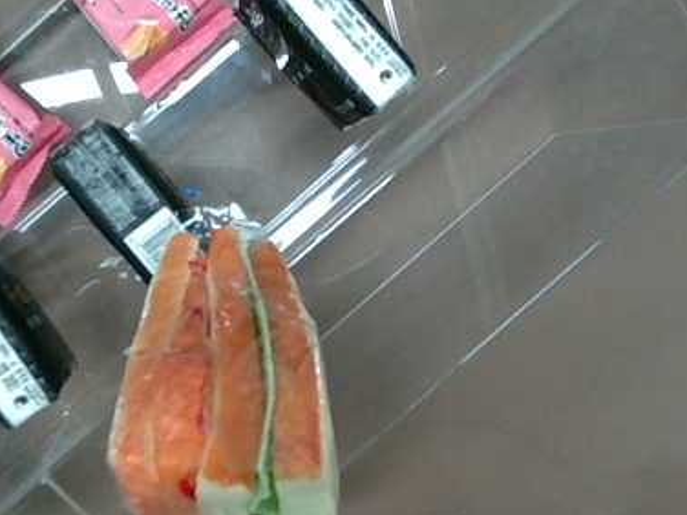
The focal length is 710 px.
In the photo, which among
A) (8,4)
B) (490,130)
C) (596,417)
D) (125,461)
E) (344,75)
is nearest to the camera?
(125,461)

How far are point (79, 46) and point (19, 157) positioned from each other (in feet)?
0.276

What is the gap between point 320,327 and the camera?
41.1 centimetres

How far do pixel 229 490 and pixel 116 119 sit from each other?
27.7 centimetres

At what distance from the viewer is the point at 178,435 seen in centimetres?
16.1

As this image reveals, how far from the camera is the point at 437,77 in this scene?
0.409 metres

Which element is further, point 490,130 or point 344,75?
point 490,130

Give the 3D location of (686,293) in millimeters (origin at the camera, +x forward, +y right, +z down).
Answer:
(451, 207, 22)

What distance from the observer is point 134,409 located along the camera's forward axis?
16.6 cm

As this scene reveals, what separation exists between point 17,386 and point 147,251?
7.0cm

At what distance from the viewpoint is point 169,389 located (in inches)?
6.76

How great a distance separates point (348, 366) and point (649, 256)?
0.194 meters

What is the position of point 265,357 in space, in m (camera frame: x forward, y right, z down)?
(0.180, -0.020, 0.026)

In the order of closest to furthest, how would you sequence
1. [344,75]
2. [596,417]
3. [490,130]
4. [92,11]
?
[344,75]
[92,11]
[490,130]
[596,417]

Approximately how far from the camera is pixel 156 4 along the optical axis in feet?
1.038

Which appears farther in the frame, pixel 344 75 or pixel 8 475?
pixel 8 475

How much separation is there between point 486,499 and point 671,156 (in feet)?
0.768

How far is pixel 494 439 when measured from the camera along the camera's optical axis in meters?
0.438

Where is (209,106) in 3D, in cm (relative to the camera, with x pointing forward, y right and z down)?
(38.6, -7.4, -8.3)

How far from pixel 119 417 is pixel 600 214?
0.344 metres

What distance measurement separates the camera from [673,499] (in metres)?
0.463

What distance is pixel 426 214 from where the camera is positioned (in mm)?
416

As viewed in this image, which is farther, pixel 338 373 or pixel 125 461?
pixel 338 373
